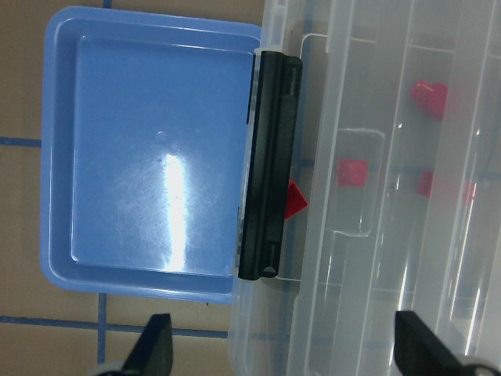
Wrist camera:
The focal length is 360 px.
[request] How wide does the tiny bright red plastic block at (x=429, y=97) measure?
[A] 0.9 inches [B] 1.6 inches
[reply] B
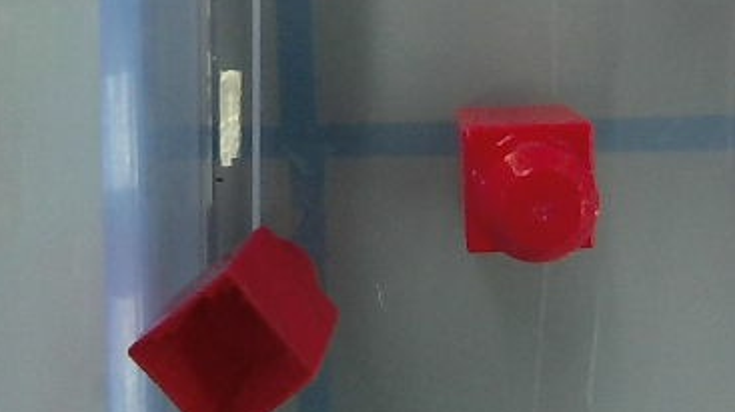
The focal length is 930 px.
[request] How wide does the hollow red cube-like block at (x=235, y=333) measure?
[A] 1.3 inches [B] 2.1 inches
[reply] A
